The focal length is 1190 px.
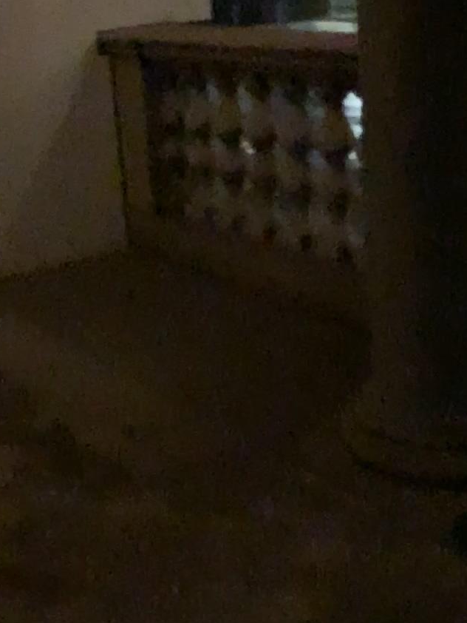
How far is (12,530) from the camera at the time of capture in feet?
9.62

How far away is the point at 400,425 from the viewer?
114 inches

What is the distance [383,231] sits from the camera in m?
2.75

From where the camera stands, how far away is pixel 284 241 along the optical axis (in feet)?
15.1

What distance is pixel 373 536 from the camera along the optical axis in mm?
2790

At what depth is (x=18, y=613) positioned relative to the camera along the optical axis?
2.57 metres

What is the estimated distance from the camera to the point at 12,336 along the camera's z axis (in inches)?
171

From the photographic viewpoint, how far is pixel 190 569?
2.71 m

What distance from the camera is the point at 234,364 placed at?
3951mm
